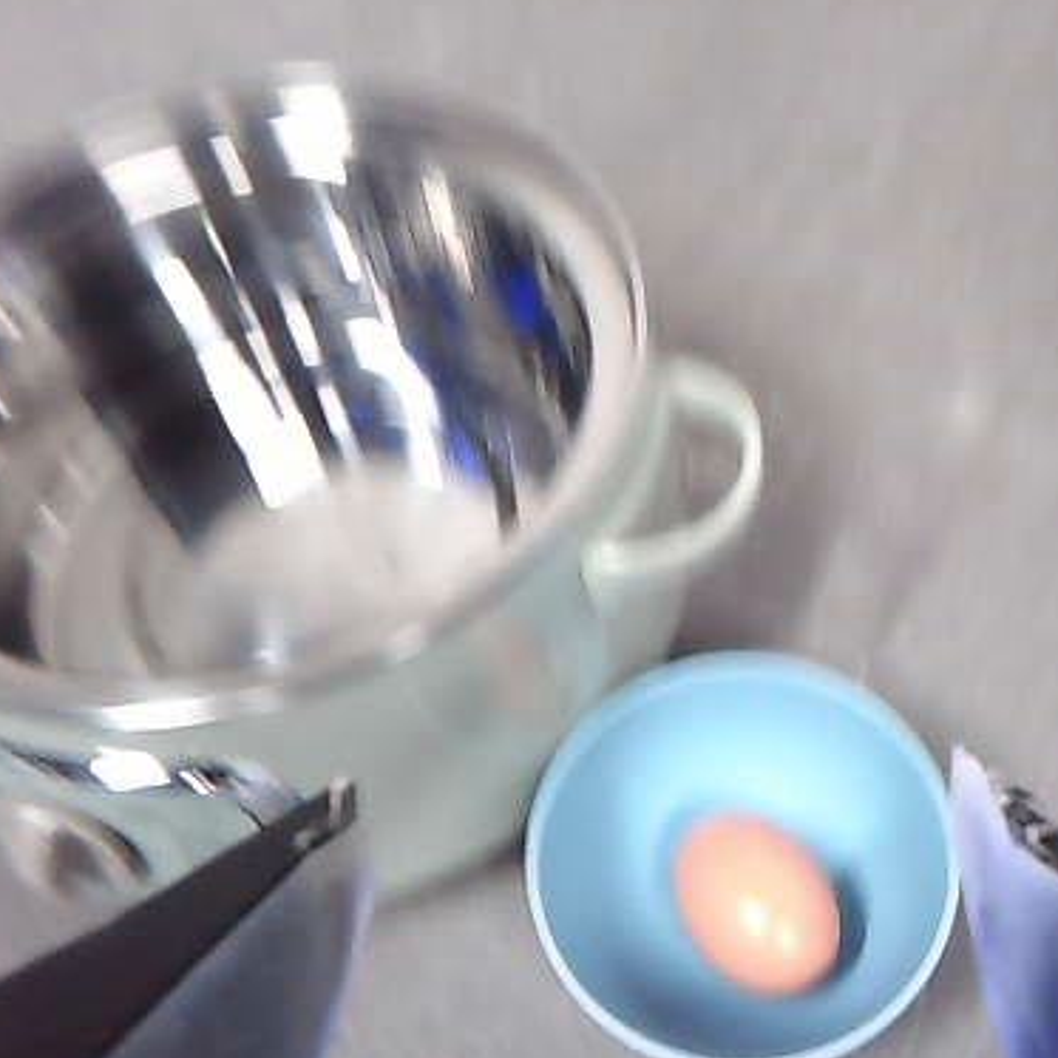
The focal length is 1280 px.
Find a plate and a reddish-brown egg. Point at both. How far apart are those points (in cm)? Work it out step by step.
Plate: pixel (594, 872), depth ≈ 37.9 cm
Reddish-brown egg: pixel (758, 903), depth ≈ 36.3 cm
Gap in the image plane ≈ 4.8 cm
Depth gap = 37.9 − 36.3 = 1.6 cm
Total distance = √(gap in the image plane² + depth gap²) = √(4.8² + 1.6²) = 5.1 cm
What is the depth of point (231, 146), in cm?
40.9
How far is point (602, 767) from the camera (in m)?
0.380
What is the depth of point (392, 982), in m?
0.391
